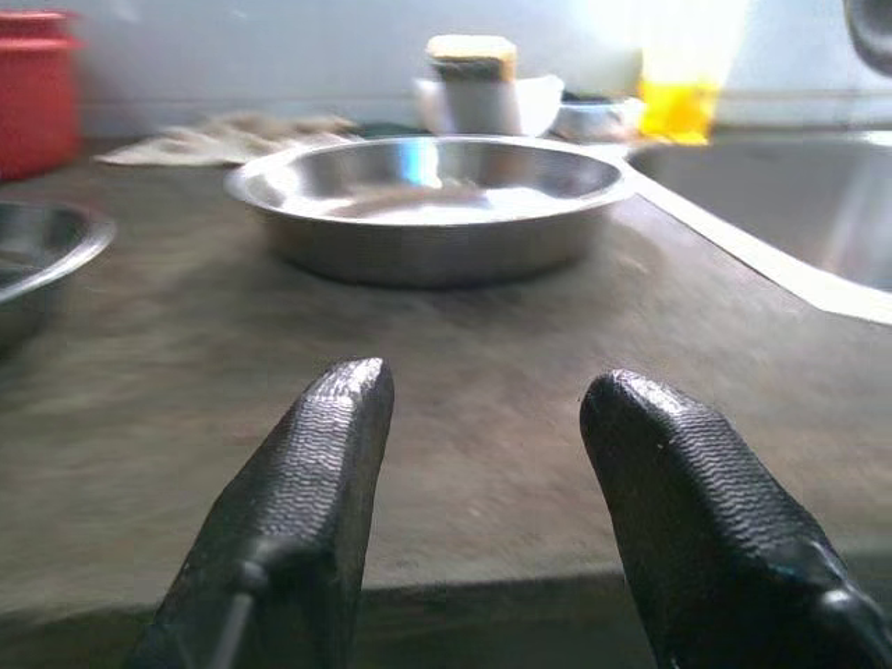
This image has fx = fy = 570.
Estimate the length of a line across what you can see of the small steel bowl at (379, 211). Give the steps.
Actual size ~ 13.4 cm
Opposite edges: (258, 211), (602, 211)
Size in pixels = 602 - 258 = 344 px
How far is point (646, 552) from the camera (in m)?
0.077
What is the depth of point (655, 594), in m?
0.074
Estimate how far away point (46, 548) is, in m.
0.111
